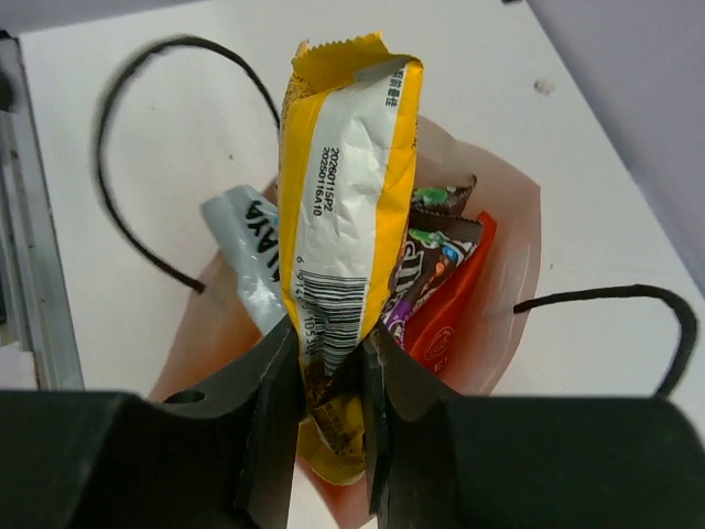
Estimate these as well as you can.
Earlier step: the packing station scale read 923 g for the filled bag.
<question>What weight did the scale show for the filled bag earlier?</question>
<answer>923 g</answer>
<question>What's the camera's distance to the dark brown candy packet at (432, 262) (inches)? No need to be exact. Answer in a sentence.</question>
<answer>The camera depth at the dark brown candy packet at (432, 262) is 9 in.</answer>
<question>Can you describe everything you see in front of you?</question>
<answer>My gripper is holding a yellow and white packet with a barcode over an open pinkish bag with dark cord handles. Inside the bag are other wrapped snacks, including a silvery packet, dark brown packets and a red one. The bag rests on a white surface.</answer>
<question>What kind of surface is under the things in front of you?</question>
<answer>They are on a plain white surface with a few small marks on it.</answer>
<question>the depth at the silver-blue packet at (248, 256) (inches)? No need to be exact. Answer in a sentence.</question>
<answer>In this image, the depth of the silver-blue packet at (248, 256) is roughly 8 in.</answer>
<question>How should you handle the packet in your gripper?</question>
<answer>Hold it with a gentle but steady grip so the wrapper doesn't tear and the contents aren't crushed.</answer>
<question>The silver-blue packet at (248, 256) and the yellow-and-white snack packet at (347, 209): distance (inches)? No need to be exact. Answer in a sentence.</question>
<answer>The real-world distance between the silver-blue packet at (248, 256) and the yellow-and-white snack packet at (347, 209) is approximately 5 in.</answer>
